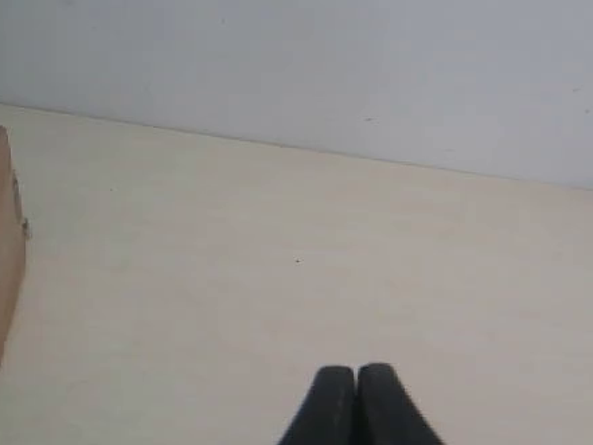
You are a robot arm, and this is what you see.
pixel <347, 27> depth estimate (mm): 622
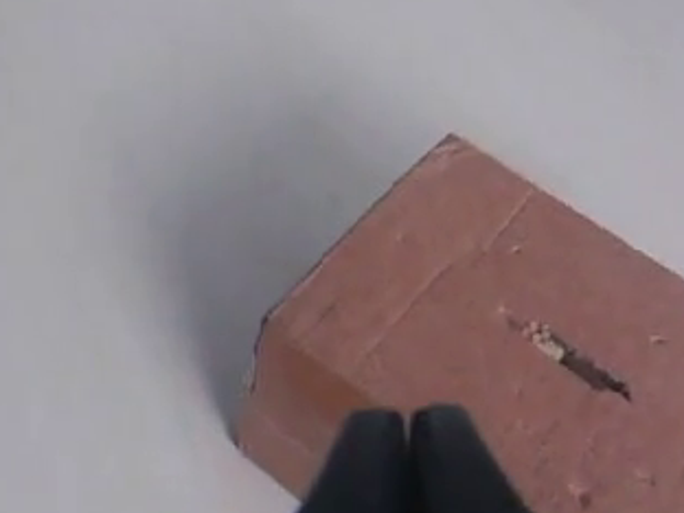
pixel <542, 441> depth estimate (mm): 391
